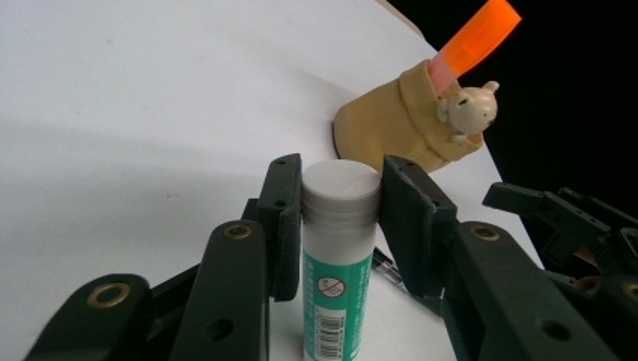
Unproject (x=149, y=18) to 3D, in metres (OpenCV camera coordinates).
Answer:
(-0.090, -0.087, 0.173)

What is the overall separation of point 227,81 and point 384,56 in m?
0.251

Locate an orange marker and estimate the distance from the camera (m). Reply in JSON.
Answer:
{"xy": [473, 39], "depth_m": 0.179}

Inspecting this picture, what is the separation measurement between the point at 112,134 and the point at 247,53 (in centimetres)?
11.2

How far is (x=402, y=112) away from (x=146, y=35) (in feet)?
0.489

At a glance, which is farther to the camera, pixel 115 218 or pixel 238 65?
pixel 238 65

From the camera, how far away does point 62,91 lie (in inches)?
5.06

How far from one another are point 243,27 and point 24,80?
0.137 m

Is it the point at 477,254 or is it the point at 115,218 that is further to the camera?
the point at 115,218

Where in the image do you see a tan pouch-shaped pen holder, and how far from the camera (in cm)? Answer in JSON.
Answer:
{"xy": [399, 124], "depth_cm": 20.5}

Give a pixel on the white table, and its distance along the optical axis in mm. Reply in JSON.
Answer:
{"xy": [152, 91], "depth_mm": 156}

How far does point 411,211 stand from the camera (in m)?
0.079

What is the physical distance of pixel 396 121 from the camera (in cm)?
20.6

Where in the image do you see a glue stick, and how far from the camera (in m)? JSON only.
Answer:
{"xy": [339, 248], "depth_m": 0.092}

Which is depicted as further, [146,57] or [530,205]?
[530,205]

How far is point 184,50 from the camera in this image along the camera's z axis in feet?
0.592

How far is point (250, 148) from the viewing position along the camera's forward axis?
0.184 m

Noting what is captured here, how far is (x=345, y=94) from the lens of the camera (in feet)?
0.932

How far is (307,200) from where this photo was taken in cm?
9.5

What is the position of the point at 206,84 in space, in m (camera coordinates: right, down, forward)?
(-0.062, -0.053, 0.181)

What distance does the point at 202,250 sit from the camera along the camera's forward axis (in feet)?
0.460
